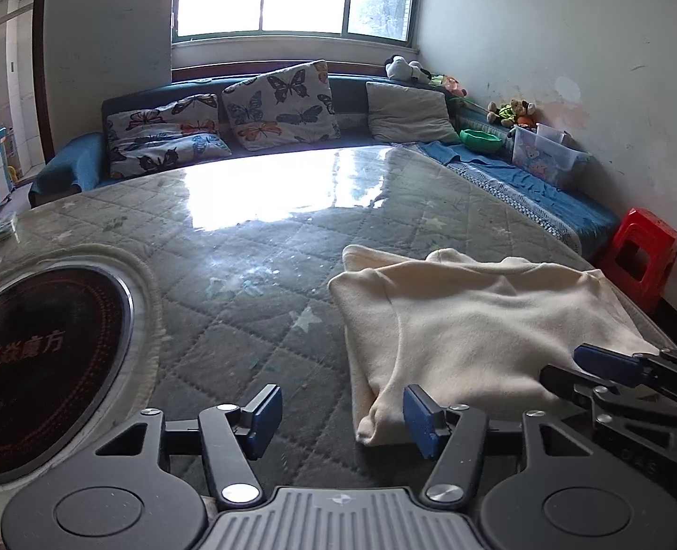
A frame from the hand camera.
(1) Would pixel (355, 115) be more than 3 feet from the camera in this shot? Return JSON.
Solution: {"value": true}
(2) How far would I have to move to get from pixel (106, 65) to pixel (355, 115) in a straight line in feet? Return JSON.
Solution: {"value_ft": 5.0}
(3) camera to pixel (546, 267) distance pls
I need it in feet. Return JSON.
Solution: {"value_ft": 0.9}
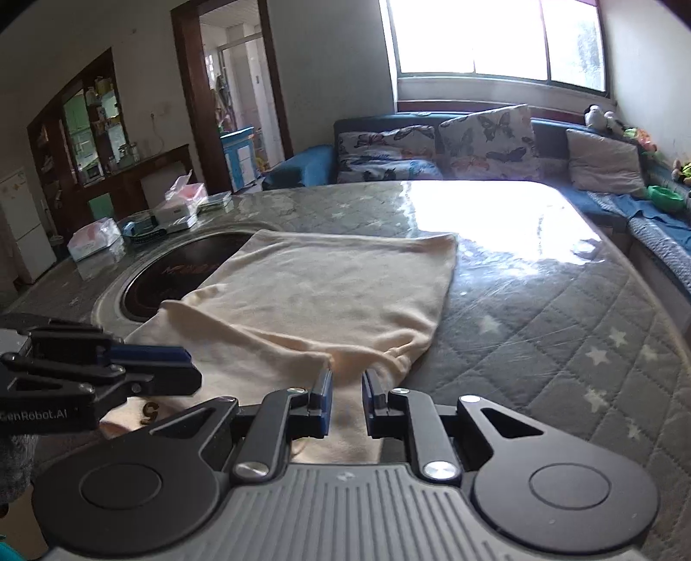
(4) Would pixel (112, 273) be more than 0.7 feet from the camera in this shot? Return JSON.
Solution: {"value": true}
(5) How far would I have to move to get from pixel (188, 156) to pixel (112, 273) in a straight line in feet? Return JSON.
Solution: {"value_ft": 7.6}
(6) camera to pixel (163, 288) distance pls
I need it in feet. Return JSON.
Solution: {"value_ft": 1.3}
